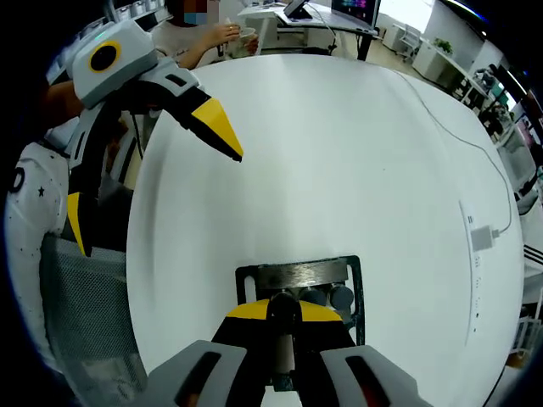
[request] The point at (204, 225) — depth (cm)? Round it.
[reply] 20 cm.
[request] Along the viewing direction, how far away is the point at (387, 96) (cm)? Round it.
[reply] 28 cm.
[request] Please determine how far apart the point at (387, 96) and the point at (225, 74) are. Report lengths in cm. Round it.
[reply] 37 cm.
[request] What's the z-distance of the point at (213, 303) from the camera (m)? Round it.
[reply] 0.18 m.
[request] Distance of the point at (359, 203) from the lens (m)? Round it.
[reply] 0.21 m.
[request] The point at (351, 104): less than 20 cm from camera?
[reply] No.
